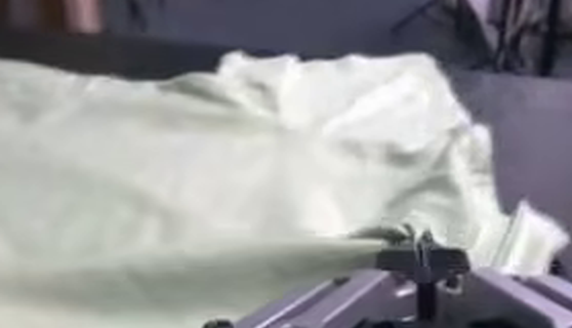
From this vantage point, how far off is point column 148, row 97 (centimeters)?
approx. 45.3 centimeters
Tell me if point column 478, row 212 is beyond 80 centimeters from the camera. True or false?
false
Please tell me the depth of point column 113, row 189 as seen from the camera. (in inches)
approx. 13.9 inches
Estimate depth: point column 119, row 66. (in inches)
approx. 20.5 inches
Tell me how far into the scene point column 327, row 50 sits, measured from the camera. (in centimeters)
approx. 311.2 centimeters
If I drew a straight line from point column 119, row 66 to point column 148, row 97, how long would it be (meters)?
approx. 0.082 meters
